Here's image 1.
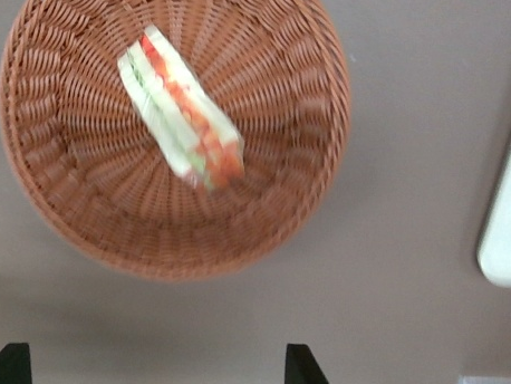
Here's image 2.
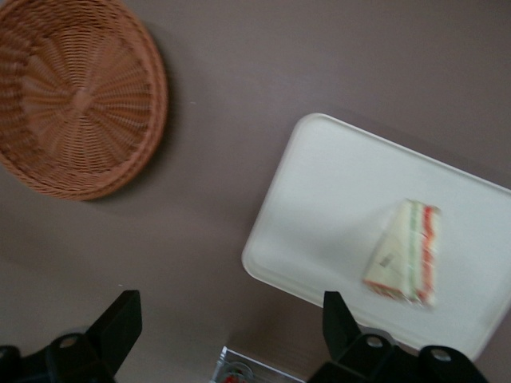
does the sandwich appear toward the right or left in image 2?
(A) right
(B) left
A
